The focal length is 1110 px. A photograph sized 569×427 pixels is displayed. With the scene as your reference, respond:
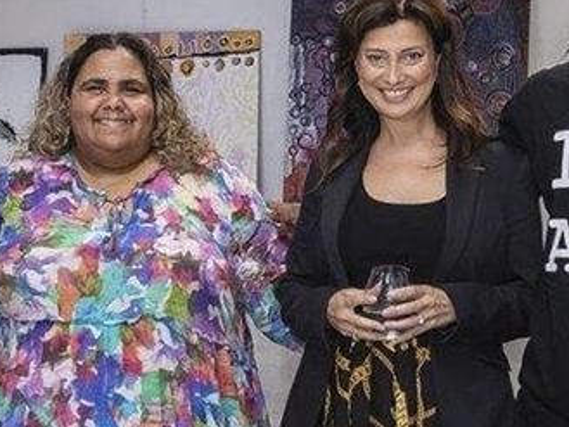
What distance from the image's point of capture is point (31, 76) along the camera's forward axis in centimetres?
839

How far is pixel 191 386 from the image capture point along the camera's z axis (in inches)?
84.6

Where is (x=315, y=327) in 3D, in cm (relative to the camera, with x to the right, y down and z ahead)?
(6, 21, 201)

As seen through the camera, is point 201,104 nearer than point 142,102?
No

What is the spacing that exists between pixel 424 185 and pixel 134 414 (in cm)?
69

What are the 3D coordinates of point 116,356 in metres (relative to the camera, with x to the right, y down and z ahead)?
(-0.31, 0.27, 2.09)

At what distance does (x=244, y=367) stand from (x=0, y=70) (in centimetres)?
668

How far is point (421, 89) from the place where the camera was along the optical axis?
205 centimetres

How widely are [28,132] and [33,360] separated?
1.69ft

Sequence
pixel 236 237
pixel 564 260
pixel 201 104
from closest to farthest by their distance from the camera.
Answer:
pixel 564 260
pixel 236 237
pixel 201 104

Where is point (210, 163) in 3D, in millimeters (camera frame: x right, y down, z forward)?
(-153, -103, 2288)

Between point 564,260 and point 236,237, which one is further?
point 236,237

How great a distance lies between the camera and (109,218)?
2.17 m

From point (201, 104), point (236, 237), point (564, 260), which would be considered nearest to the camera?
point (564, 260)

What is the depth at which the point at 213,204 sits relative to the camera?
7.33 ft

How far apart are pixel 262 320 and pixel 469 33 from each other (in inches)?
211

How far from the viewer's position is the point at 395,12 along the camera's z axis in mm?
2035

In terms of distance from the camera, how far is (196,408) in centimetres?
216

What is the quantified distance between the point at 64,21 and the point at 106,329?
21.7ft

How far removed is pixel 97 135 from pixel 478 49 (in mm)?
5535

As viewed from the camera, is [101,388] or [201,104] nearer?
[101,388]

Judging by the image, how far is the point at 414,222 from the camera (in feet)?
6.60

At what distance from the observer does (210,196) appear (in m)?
2.24
